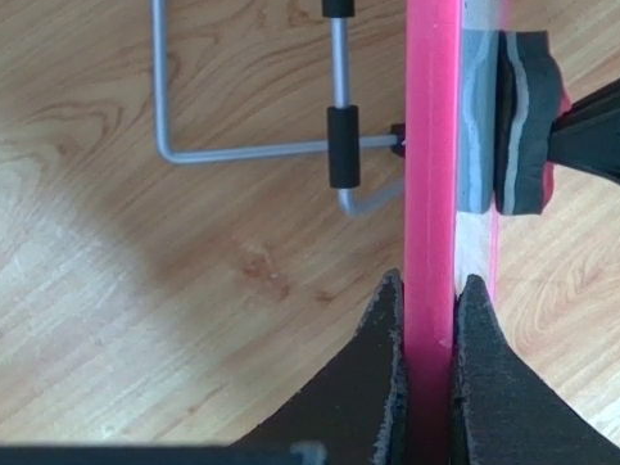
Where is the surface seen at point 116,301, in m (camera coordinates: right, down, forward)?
(-0.079, 0.028, 0.367)

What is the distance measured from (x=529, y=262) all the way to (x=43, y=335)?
0.229 m

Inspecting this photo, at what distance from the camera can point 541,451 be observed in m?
0.078

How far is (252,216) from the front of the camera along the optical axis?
373mm

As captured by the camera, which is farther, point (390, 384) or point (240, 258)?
point (240, 258)

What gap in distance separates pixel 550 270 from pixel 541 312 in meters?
0.023

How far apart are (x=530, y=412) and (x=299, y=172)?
289 millimetres

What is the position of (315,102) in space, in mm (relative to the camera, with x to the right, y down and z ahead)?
(3, -57, 366)

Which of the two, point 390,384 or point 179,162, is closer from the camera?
point 390,384

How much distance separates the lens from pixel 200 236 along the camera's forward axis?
14.53 inches

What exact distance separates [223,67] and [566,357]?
24.0cm

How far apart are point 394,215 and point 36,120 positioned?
0.519ft

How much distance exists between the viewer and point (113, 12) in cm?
33.4

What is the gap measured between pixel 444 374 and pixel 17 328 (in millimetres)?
286

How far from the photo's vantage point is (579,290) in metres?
0.433

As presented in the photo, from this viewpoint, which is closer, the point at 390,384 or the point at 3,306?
the point at 390,384

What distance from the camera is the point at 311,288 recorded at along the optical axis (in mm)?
390

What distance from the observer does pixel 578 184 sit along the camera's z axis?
1.360 feet

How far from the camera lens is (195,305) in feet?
1.238

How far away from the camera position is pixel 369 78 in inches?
14.51

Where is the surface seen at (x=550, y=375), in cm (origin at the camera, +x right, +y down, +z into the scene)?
(13.1, 7.8, 44.3)
